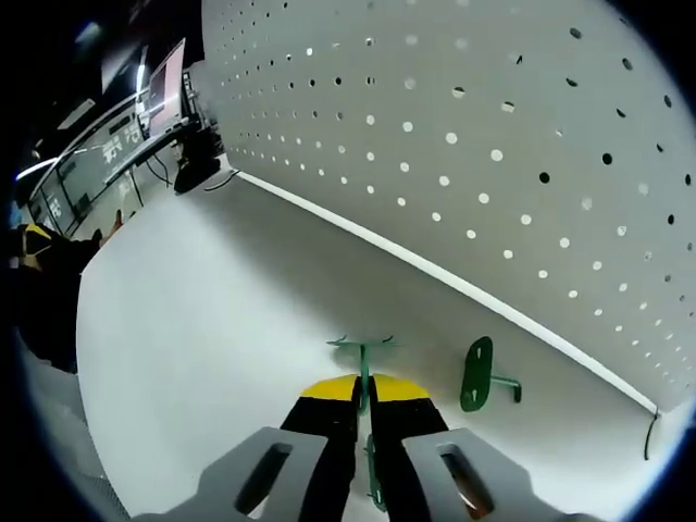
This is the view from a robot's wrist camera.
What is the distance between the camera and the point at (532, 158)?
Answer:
The point at (532, 158) sits about 75 millimeters away.
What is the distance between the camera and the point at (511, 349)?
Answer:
The point at (511, 349) sits about 125 millimeters away.
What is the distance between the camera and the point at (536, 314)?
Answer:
The point at (536, 314) sits about 122 millimeters away.
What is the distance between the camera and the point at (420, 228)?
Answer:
The point at (420, 228) sits about 152 millimeters away.
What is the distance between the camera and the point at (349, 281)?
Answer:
The point at (349, 281) sits about 167 millimeters away.
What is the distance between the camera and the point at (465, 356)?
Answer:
The point at (465, 356) sits about 126 millimeters away.
